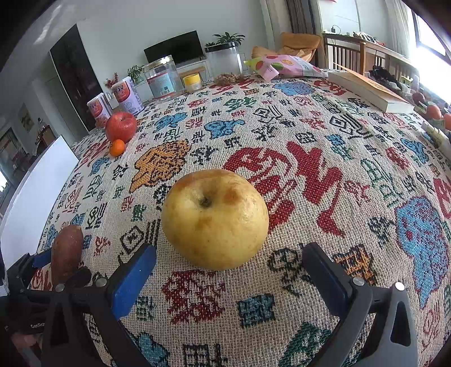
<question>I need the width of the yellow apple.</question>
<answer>Approx. 65mm.</answer>
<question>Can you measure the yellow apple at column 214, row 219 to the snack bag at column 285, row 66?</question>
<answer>Approx. 426mm.</answer>
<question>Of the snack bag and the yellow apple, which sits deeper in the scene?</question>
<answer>The snack bag.</answer>
